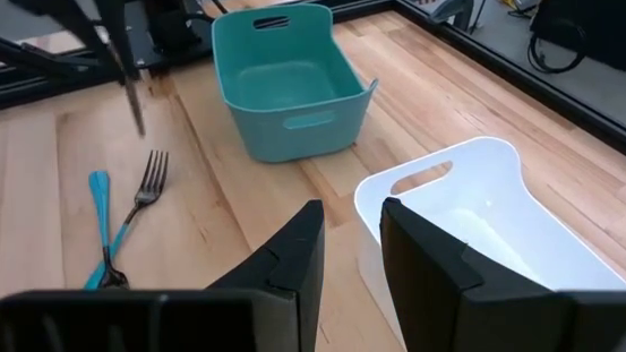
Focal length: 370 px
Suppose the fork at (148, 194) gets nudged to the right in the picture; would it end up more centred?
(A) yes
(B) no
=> A
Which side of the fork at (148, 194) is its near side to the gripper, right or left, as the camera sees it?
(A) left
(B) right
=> B
